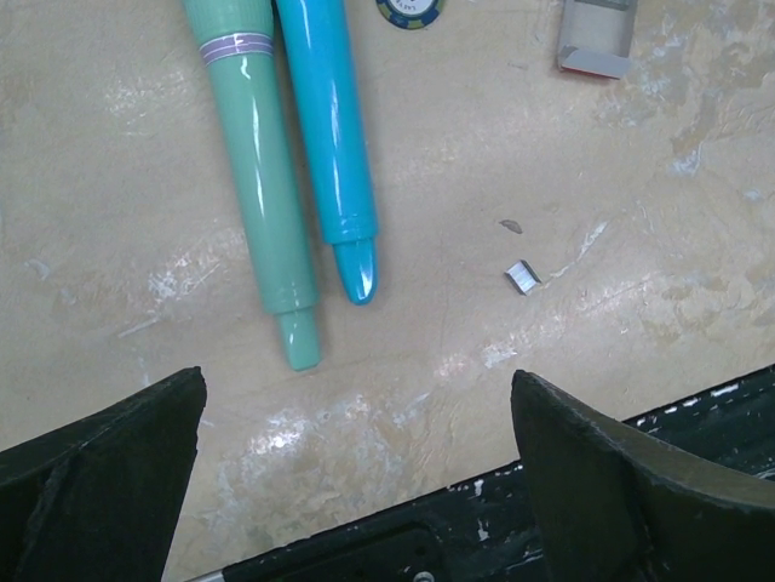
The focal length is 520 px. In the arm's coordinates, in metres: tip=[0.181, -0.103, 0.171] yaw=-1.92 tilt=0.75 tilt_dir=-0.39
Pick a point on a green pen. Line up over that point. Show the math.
Green pen: pixel (276, 235)
Spot straight below the gripper: (359, 312)
Gap right in the picture ~ -0.044 m
Gap up in the picture ~ 0.044 m
Picture right, in the arm's axes = (cos(yaw), sin(yaw)) = (cos(-1.92), sin(-1.92)) = (-0.342, -0.940)
Picture up, in the arm's axes = (-sin(yaw), cos(yaw)) = (0.940, -0.342)
Move = gap right * picture right + gap up * picture up = -0.044 * (-0.342, -0.940) + 0.044 * (0.940, -0.342) = (0.056, 0.026) m
New position = tip + move = (0.181, -0.103) + (0.056, 0.026) = (0.237, -0.077) m
Distance to move = sqrt(0.056**2 + 0.026**2) = 0.062 m
Lined up to begin with (within 0.02 m)? 0.062 >= 0.02, so no
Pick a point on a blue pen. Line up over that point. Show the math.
Blue pen: pixel (315, 30)
Spot straight below the gripper: (359, 312)
Gap right in the picture ~ -0.023 m
Gap up in the picture ~ 0.145 m
Picture right, in the arm's axes = (cos(yaw), sin(yaw)) = (cos(-1.92), sin(-1.92)) = (-0.342, -0.940)
Picture up, in the arm's axes = (-sin(yaw), cos(yaw)) = (0.940, -0.342)
Move = gap right * picture right + gap up * picture up = -0.023 * (-0.342, -0.940) + 0.145 * (0.940, -0.342) = (0.144, -0.028) m
New position = tip + move = (0.181, -0.103) + (0.144, -0.028) = (0.325, -0.131) m
Distance to move = sqrt(0.144**2 + (-0.028)**2) = 0.147 m
Lined up to begin with (within 0.02 m)? 0.147 >= 0.02, so no
